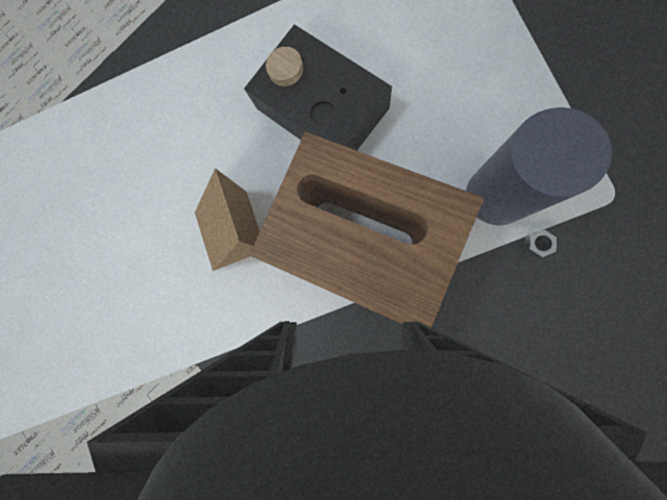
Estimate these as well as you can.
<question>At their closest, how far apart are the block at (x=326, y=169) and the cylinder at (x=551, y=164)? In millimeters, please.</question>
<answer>roughly 14 mm</answer>
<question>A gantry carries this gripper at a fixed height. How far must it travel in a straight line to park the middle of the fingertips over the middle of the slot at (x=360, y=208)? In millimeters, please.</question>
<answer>roughly 58 mm</answer>
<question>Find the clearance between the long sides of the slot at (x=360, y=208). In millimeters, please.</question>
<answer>roughly 17 mm</answer>
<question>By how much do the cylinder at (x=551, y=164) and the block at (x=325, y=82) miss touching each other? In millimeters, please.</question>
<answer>roughly 79 mm</answer>
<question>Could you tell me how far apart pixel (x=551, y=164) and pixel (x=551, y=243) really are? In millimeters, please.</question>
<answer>roughly 79 mm</answer>
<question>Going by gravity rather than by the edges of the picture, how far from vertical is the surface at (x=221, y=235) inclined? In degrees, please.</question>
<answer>roughly 42 degrees</answer>
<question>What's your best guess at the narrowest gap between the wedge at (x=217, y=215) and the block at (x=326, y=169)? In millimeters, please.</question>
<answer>roughly 14 mm</answer>
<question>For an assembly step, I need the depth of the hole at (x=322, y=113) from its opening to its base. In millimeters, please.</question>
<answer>roughly 3 mm</answer>
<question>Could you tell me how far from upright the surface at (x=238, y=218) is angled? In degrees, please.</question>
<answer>roughly 0 degrees</answer>
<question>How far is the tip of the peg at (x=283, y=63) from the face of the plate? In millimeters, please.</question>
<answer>roughly 6 mm</answer>
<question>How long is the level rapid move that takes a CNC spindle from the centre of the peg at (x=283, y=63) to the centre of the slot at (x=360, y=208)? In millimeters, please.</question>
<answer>roughly 122 mm</answer>
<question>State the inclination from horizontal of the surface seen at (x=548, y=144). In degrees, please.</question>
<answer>roughly 0 degrees</answer>
